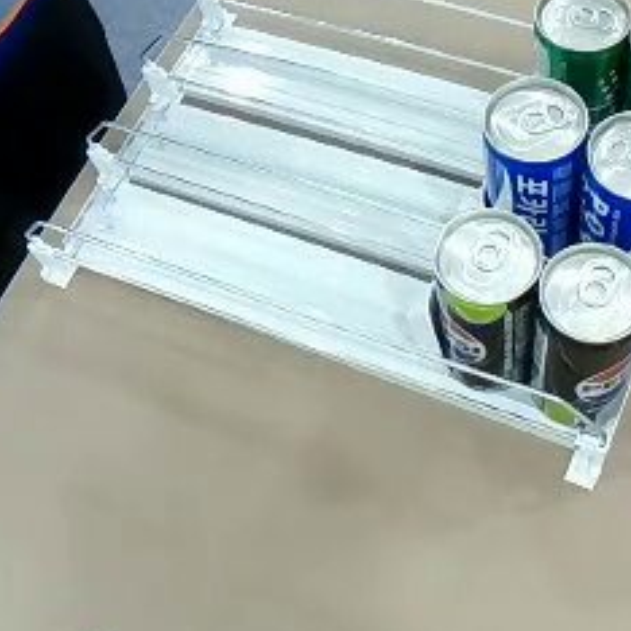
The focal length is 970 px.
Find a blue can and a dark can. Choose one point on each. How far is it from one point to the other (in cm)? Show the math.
Blue can: pixel (537, 122), depth ≈ 45.7 cm
Dark can: pixel (581, 20), depth ≈ 48.1 cm
Gap across the image ≈ 6.9 cm
Depth gap = 48.1 − 45.7 = 2.4 cm
Straight-line distance = √(gap across the image² + depth gap²) = √(6.9² + 2.4²) = 7.3 cm
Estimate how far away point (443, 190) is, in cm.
60.4
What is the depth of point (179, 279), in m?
0.60
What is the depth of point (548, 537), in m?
0.52
